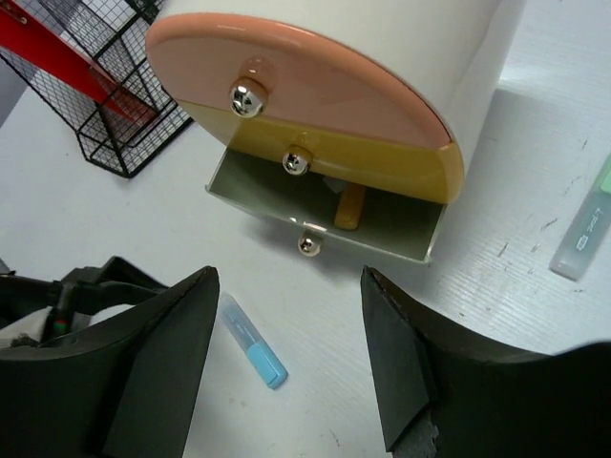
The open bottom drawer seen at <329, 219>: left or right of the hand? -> right
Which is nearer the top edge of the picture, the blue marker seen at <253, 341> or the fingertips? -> the fingertips
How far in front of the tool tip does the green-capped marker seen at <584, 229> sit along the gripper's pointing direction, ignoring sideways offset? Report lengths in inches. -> around 4.5 in
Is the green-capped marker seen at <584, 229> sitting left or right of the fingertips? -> right
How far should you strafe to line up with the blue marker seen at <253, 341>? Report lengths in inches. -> left 1.9 in
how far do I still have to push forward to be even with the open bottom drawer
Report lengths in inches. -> around 6.6 in
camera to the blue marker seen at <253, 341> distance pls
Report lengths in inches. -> around 15.3 in
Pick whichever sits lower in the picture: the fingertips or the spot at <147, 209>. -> the fingertips
